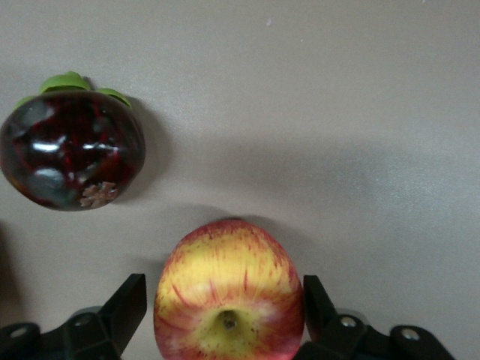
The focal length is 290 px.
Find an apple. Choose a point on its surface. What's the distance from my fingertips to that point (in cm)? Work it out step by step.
Where the fingertips would meet: pixel (224, 293), depth: about 16.4 cm
Apple: pixel (229, 299), depth: about 11.5 cm
Forward = object depth - fingertip depth = 11.5 - 16.4 = -4.9 cm
Right of the fingertips: about 0.5 cm
Down from the fingertips: about -1.6 cm
Total distance = sqrt(forward^2 + right^2 + down^2) = sqrt((-4.9)^2 + 0.5^2 + (-1.6)^2) = 5.2 cm
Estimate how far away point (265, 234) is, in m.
0.149
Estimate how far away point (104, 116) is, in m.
0.126
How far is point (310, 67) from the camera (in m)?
0.166
